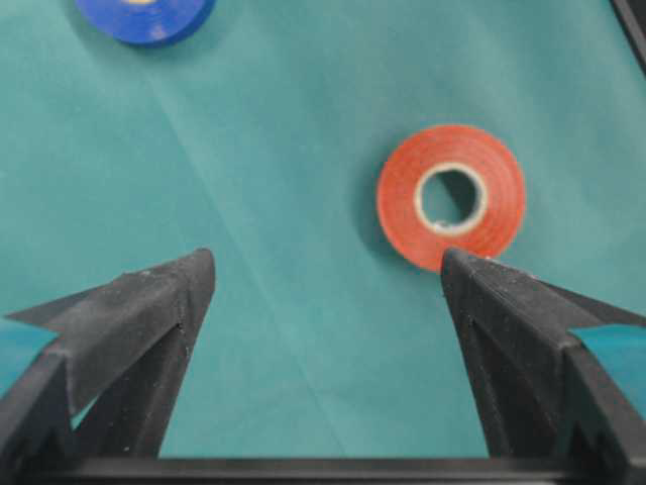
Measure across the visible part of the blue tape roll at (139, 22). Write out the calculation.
Real span ~ 5.7 cm
Edge pixels: (91, 23), (202, 23)
Span in the image = 202 - 91 = 111 px
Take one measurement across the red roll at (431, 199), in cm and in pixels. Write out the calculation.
Real span ~ 7.5 cm
Edge pixels: (379, 214), (522, 176)
Span in the image = sqrt((522 - 379)**2 + (214 - 176)**2) = 148 px
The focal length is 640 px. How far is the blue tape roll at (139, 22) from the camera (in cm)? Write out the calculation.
Distance = focal length * real span / span in the image = 640 * 5.7 / 111 = 32.9 cm
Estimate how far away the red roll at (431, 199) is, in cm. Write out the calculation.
Distance = focal length * real span / span in the image = 640 * 7.5 / 148 = 32.4 cm
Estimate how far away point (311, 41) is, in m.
0.342
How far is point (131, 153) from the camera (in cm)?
35.2
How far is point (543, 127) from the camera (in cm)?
34.1
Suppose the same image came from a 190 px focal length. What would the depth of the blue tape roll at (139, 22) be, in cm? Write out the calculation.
Distance = focal length * real span / span in the image = 190 * 5.7 / 111 = 9.8 cm
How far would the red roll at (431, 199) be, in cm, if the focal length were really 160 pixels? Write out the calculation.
Distance = focal length * real span / span in the image = 160 * 7.5 / 148 = 8.1 cm
